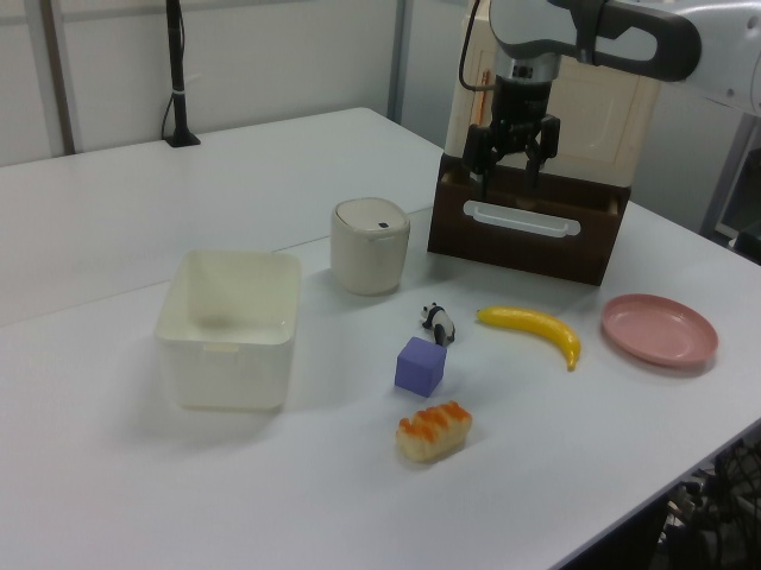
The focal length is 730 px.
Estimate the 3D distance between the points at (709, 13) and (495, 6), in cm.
23.0
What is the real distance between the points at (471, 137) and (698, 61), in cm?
36.0
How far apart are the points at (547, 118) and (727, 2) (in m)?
0.378
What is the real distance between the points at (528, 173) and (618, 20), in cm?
38.2
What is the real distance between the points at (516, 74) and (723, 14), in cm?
30.7
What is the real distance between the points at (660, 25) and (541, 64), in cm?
25.7
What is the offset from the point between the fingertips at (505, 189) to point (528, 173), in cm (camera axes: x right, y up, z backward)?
3.6, 2.5, -1.4
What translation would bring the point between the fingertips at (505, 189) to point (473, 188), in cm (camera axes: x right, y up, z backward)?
-5.0, -0.2, 2.9
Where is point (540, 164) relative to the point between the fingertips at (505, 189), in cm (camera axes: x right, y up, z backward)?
5.0, 3.6, 0.1
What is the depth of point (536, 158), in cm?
104.2
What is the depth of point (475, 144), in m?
0.981
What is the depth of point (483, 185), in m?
1.020
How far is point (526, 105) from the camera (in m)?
0.953
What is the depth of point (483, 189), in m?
1.022
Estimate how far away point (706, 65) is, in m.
0.668
